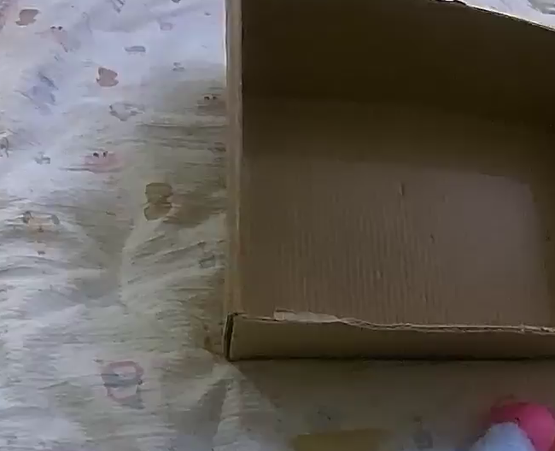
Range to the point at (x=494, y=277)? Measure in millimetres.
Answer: 316 mm
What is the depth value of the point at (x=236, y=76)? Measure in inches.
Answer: 9.2 in
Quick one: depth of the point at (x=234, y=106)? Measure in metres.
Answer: 0.225 m
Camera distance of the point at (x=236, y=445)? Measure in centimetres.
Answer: 22.6 cm
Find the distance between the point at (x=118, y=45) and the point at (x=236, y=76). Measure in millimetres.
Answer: 293 mm
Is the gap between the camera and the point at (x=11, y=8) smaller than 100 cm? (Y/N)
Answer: Y
